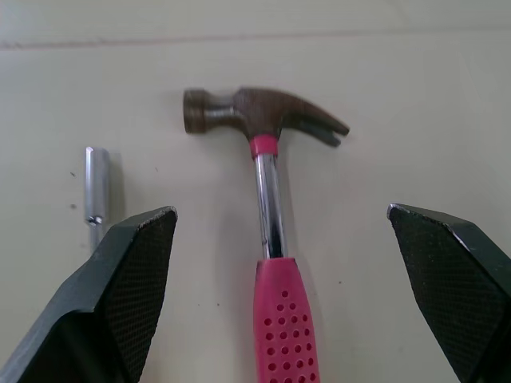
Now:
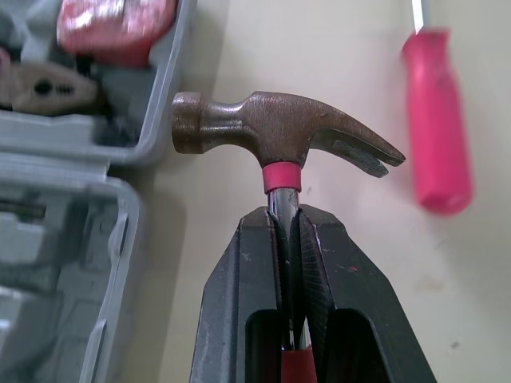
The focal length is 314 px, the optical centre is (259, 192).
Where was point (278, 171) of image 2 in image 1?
moved
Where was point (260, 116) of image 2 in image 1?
moved
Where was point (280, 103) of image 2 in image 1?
moved
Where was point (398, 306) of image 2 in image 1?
on the gripper
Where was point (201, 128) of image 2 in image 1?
moved
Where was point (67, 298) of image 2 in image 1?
out of view
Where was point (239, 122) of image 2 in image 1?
moved
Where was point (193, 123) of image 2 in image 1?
moved
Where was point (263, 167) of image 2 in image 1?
on the gripper
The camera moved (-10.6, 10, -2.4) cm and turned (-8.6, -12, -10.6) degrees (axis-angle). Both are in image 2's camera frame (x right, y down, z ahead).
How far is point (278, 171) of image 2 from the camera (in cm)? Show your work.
Match in image 1: it moved, so can't triangulate
Depth by eye ≈ 9.7 cm
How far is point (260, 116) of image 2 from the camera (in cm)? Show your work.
Match in image 1: it moved, so can't triangulate
Depth by eye ≈ 10.1 cm
